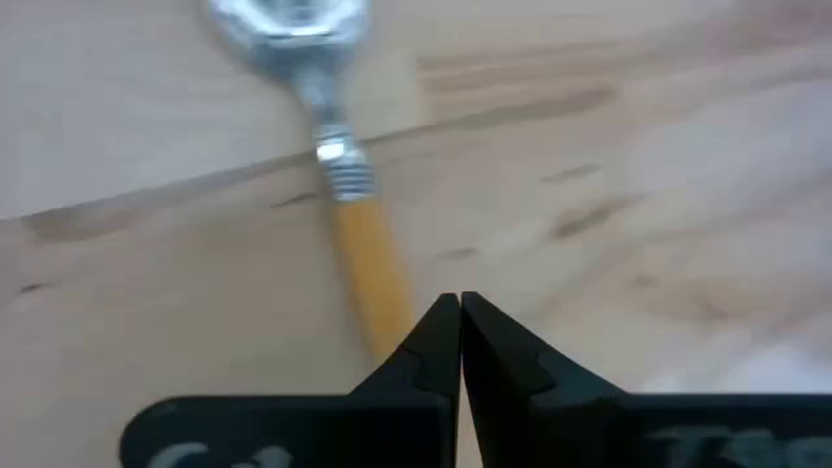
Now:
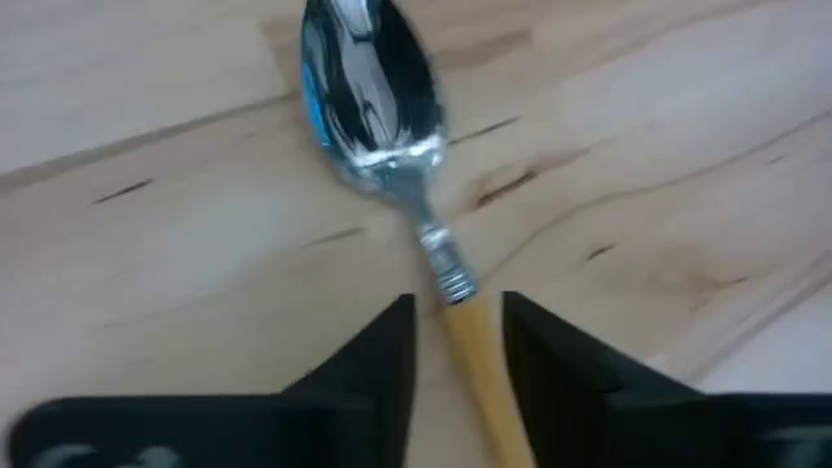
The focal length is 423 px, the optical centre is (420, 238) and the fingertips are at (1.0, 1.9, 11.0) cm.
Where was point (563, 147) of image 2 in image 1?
[626, 192]
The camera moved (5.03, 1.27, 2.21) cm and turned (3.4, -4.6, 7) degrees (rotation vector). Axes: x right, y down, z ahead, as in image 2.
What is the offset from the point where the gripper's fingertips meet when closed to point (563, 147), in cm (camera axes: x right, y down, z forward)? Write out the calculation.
Match in image 1: (626, 192)
Lens distortion: small
With the camera's turn undone = (626, 192) rotated by (-3.4, 4.6, -7) degrees = (662, 188)
Shift in x = 662 - 563 = 99 px
Pixels from centre = 662 - 420 = 242 px
Depth = (focal length * move right - pixels from centre * move ahead) / shift = (423 * 5.03 - 242 * 2.21) / 99 = (2127.69 - 534.82) / 99 = 1592.87 / 99 = 16.1 cm
Right of the camera = (x - centre x) * depth / focal length = (563 - 420) * 16.1 / 423 = 5.4 cm
Down from the camera = (y - centre y) * depth / focal length = (147 - 238) * 16.1 / 423 = -3.5 cm
Offset = (right, down, depth) - fingertips = (5.4, -3.5, 16.1) - (1.0, 1.9, 11.0) = (4.4, -5.4, 5.1) cm
Would the fingertips close on that exact spot? no
